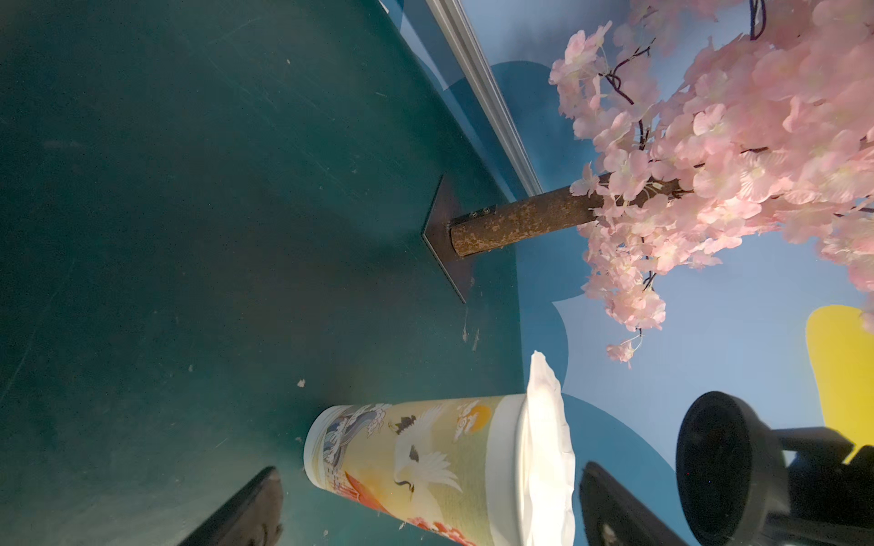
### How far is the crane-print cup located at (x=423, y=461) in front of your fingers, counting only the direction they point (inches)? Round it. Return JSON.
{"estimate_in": 2}

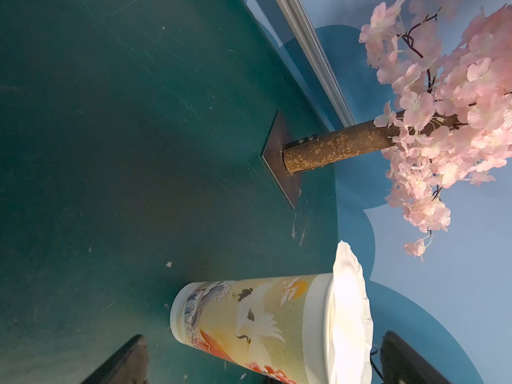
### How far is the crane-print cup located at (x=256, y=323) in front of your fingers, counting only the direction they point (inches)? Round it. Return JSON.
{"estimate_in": 2}

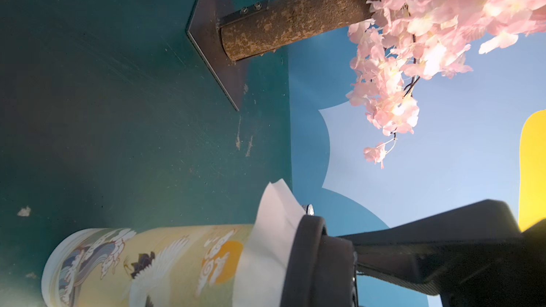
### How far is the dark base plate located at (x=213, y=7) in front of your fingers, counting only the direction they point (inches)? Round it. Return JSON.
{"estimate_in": 13}

